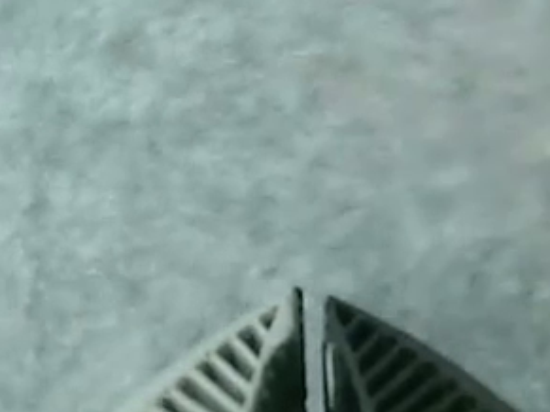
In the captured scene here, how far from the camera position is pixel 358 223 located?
173 millimetres

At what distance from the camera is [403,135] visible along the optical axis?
7.03 inches

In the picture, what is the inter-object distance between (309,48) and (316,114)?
0.016m

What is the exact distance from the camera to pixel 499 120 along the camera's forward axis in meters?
0.178

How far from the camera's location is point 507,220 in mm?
171

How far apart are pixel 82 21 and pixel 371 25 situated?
0.063m

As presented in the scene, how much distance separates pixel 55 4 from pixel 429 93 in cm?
8.4

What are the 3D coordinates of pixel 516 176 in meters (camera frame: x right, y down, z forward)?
(0.050, -0.006, 0.174)

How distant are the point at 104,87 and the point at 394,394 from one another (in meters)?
0.108

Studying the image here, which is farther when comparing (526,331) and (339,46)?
(339,46)

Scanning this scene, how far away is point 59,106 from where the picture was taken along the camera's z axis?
187mm

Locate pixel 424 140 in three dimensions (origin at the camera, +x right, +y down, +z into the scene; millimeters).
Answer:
(31, -14, 178)

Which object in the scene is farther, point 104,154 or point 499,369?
point 104,154

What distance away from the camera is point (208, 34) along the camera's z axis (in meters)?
0.190

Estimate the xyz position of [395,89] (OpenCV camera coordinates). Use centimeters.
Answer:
(2.6, -2.5, 18.2)

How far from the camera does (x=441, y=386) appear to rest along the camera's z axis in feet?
0.343

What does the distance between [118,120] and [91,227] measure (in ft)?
0.078

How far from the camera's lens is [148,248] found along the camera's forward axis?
0.573 feet

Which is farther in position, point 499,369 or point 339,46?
point 339,46

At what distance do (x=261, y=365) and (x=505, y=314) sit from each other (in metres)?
0.072

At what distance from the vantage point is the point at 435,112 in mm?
180
